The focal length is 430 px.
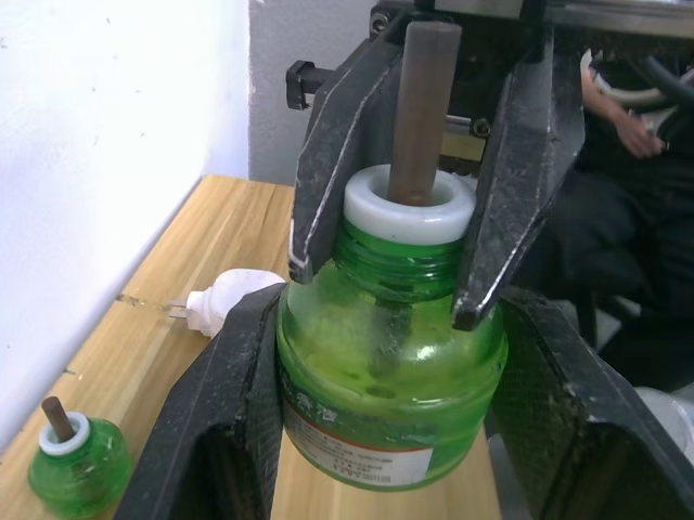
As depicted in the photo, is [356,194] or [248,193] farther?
[248,193]

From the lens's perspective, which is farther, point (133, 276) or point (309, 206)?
point (133, 276)

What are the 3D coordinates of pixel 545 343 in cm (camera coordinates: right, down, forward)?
(3.1, 1.3, 6.6)

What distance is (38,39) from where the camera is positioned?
224 mm

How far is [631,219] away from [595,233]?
0.095m

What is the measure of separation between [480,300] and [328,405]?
0.097 ft

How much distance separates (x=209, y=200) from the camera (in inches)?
18.52

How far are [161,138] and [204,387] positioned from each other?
37.3cm

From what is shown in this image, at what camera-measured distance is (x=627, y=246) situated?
2.918ft

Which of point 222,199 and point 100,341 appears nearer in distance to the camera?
point 100,341

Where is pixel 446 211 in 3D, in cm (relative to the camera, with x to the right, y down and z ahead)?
(1.4, -0.7, 6.1)

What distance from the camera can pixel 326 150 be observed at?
71mm

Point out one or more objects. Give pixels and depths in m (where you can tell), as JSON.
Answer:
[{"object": "green liquid bottle", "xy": [390, 369], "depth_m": 0.065}, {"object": "mosquito repellent heater", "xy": [229, 298]}]

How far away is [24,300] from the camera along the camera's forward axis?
0.249m

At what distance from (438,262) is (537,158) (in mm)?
25

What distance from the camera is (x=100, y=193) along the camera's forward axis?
11.93 inches

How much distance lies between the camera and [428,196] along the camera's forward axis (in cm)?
6.5

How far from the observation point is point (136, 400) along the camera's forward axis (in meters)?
0.277
